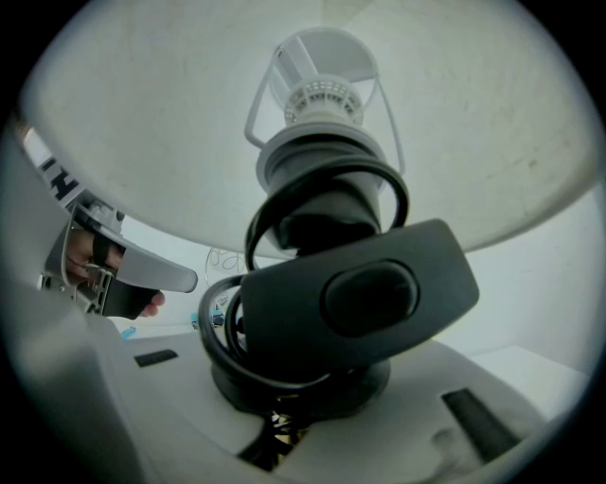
From where this photo was taken, how far away is the spot at 184,314 (centimeters)? -> about 37.8 cm
